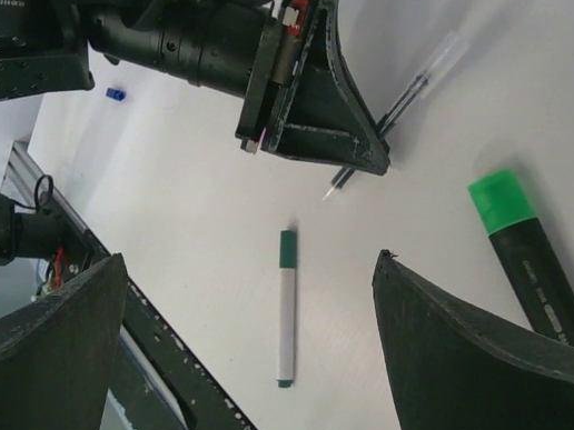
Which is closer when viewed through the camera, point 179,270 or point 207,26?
point 207,26

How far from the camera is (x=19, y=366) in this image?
77mm

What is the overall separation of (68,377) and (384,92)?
0.996ft

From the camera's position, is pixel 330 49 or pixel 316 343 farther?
pixel 316 343

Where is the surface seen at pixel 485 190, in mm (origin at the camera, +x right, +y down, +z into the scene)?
(113, -14, 282)

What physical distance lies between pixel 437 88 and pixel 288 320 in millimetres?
202

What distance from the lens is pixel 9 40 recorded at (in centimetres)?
24.6

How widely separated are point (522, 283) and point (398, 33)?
19.3 centimetres

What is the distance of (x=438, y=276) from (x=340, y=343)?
8.9 centimetres

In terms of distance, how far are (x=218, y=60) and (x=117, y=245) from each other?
1.189 ft

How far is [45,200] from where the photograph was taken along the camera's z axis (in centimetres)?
70.7

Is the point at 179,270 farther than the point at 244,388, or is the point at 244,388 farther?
the point at 179,270

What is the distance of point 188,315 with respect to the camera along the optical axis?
468 millimetres

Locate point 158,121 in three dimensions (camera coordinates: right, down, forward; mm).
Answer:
(-149, -108, 545)

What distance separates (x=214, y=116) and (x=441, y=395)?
417 millimetres

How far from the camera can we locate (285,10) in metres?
0.247

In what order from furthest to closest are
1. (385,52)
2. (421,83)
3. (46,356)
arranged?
(385,52)
(421,83)
(46,356)

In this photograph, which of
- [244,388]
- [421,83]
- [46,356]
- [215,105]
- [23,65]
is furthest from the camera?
[215,105]

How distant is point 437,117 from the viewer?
0.322 m

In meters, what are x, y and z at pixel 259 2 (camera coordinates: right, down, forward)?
(-0.016, -0.126, 0.282)

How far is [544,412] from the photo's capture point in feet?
0.212

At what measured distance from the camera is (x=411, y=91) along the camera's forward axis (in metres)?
0.338

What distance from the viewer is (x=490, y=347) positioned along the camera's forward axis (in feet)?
0.278
